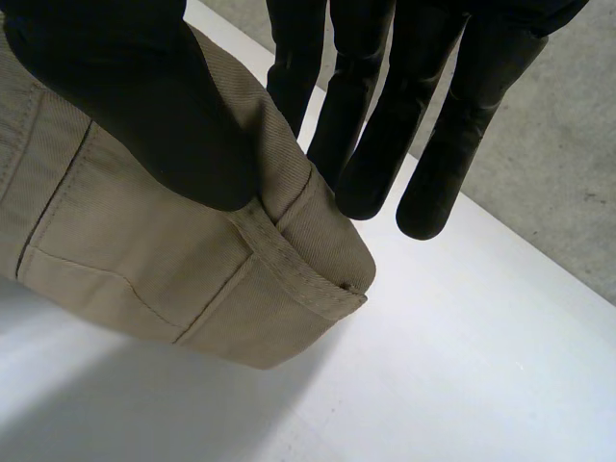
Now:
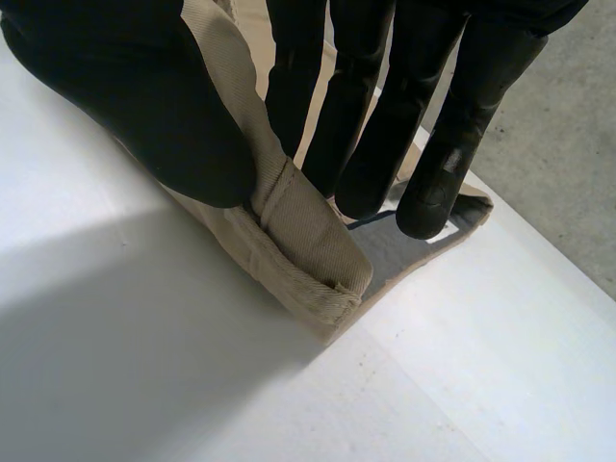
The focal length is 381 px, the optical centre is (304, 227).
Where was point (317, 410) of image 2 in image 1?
out of view
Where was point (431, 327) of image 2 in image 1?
[376, 387]
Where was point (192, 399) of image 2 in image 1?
out of view
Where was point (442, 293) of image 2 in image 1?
[392, 339]
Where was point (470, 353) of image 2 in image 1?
[421, 408]
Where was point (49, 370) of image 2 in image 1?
out of view
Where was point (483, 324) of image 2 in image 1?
[440, 366]
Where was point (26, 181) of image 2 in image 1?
out of view
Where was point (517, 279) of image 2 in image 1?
[484, 296]
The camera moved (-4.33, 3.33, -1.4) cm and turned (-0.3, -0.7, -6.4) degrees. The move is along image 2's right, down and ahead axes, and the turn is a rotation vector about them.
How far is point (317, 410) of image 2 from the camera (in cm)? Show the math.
Same point in image 1: out of view, so can't triangulate
Depth ≈ 14.5 cm
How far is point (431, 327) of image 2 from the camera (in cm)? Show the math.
Same point in image 1: (376, 387)
Lens distortion: small
Corrected for the turn = (376, 387) rotated by (0.3, 0.7, 6.4) degrees = (362, 392)
Parallax in x = 362 - 431 = -69 px
Pixels from centre = 362 - 304 = 58 px
Depth = (focal length * move right - pixels from centre * move ahead) / parallax = (381 * (-4.33) - 58 * (-1.4)) / (-69) = (-1649.73 - (-81.2)) / (-69) = -1568.53 / (-69) = 22.7 cm
